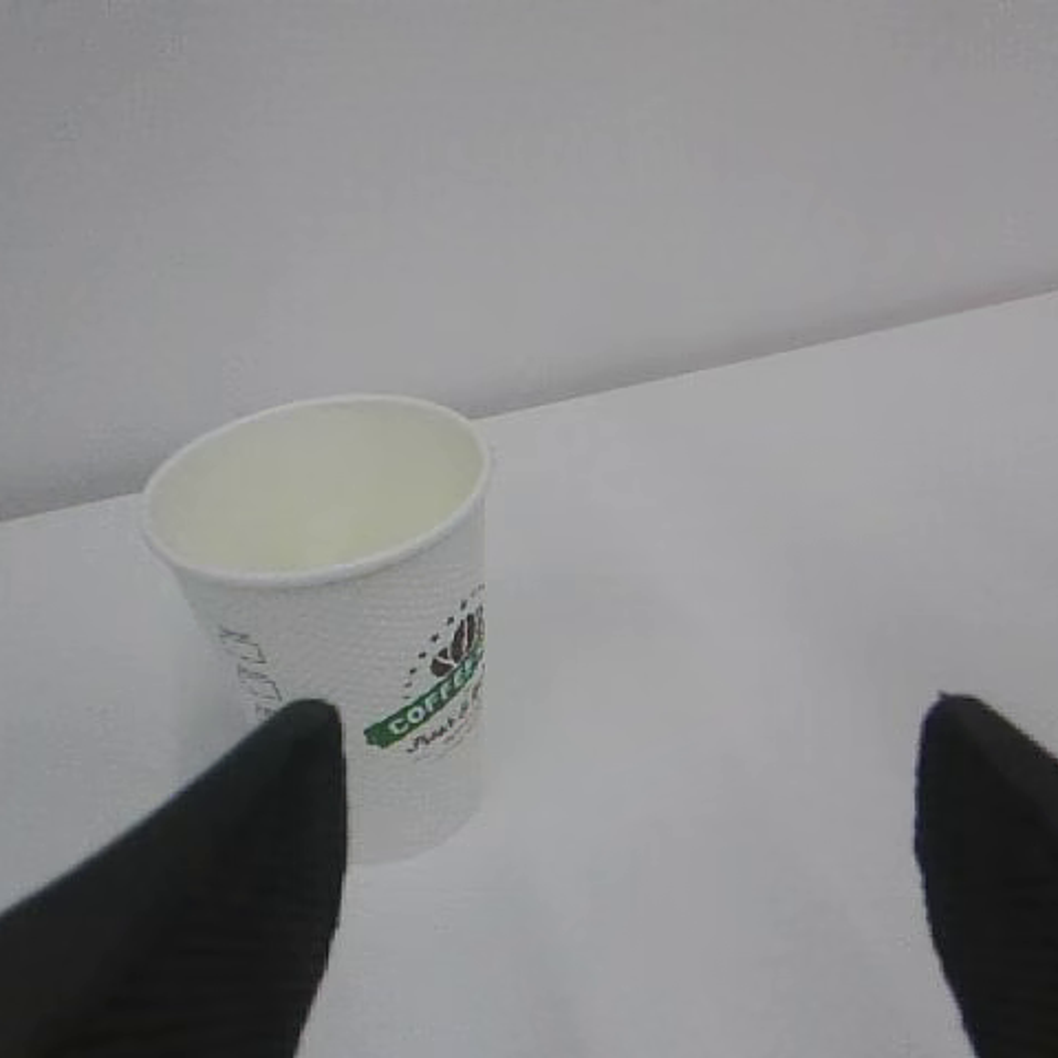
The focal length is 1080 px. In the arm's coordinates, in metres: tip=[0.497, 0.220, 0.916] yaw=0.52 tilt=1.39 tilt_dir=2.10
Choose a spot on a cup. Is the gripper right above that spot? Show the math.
Cup: at (336, 620)
Going straight down, the gripper lands: below the picture
Error right in the picture: about -0.070 m
Error up in the picture: about 0.116 m
Picture right, in the arm's axes = (cos(yaw), sin(yaw)) = (cos(0.52), sin(0.52)) = (0.868, 0.497)
Picture up, in the arm's axes = (-sin(yaw), cos(yaw)) = (-0.497, 0.868)
Move = error right * picture right + error up * picture up = -0.070 * (0.868, 0.497) + 0.116 * (-0.497, 0.868) = (-0.118, 0.066) m
Goal = tip + move = (0.497, 0.220) + (-0.118, 0.066) = (0.379, 0.286) m
Distance to move = sqrt((-0.118)^2 + 0.066^2) = 0.135 m
Lined up (within 0.02 m)? 0.135 >= 0.02, so no
